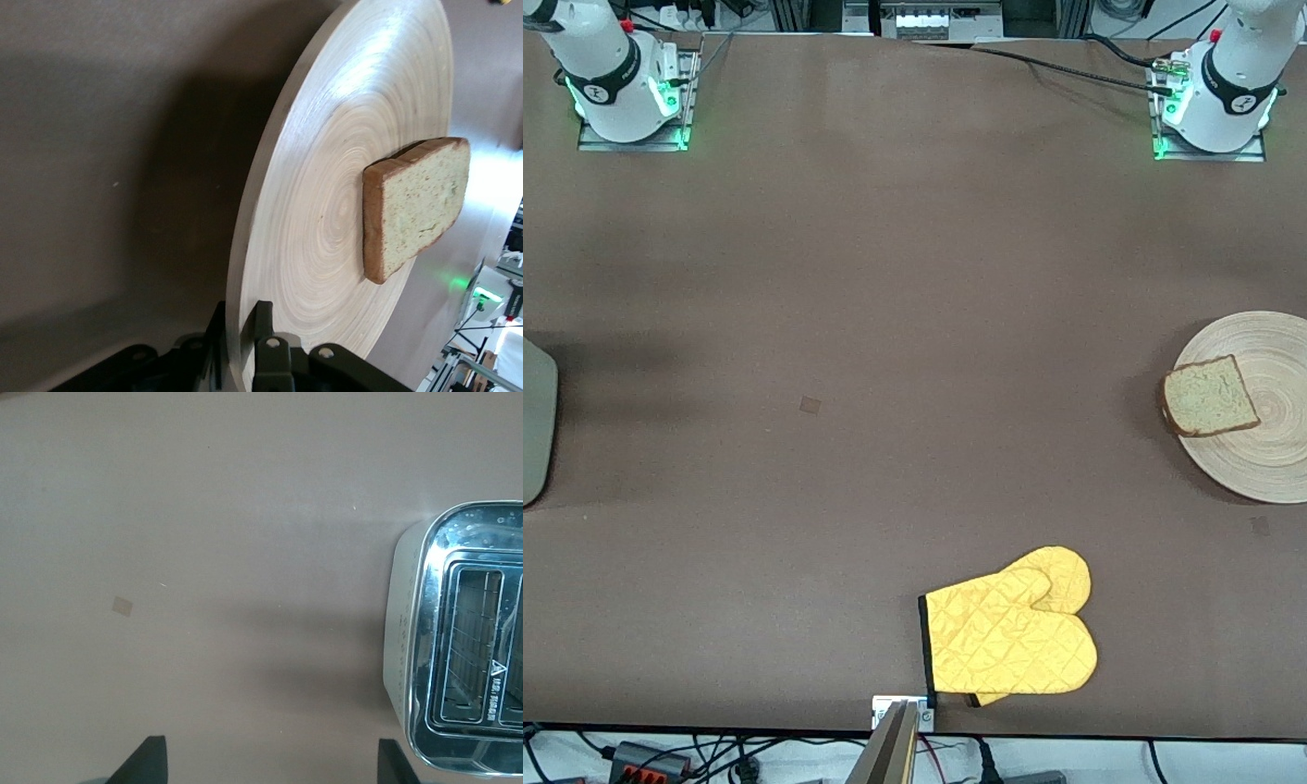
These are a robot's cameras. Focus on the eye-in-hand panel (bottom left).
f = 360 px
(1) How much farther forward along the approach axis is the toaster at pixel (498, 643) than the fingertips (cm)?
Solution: 15.3 cm
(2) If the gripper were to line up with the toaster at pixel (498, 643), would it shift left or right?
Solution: right
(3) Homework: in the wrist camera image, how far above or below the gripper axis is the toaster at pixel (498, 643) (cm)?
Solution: up 1.8 cm
